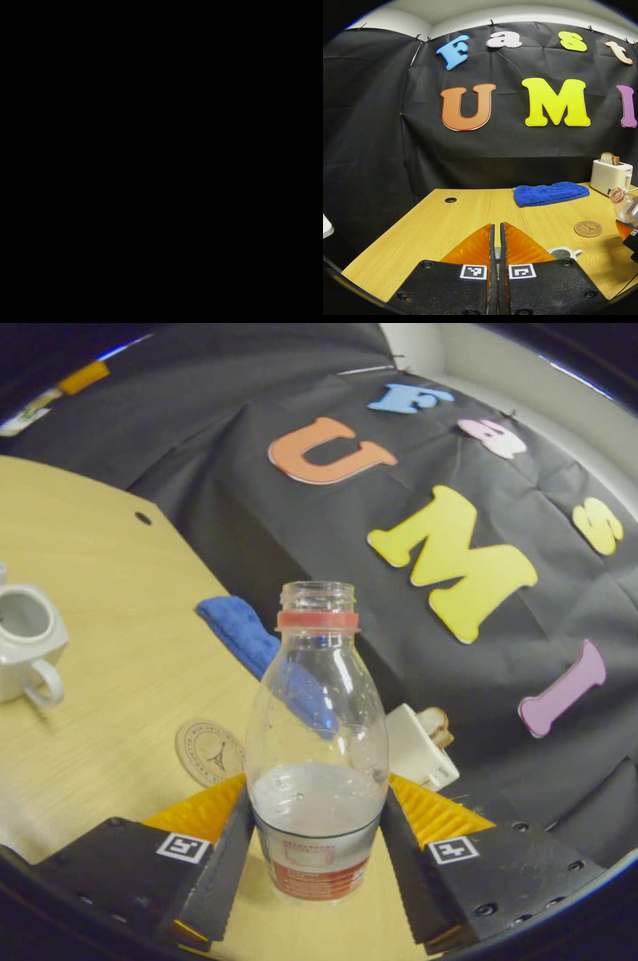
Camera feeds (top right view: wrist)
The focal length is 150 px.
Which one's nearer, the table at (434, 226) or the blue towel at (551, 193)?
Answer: The closer one is the table.
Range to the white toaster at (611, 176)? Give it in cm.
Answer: That's 42.7cm.
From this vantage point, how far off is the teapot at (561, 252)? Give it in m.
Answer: The teapot at (561, 252) sits about 0.195m away.
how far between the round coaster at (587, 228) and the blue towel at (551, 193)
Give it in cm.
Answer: Estimated: 25.7cm.
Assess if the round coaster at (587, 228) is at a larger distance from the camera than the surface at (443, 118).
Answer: No
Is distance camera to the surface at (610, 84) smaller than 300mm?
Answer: No
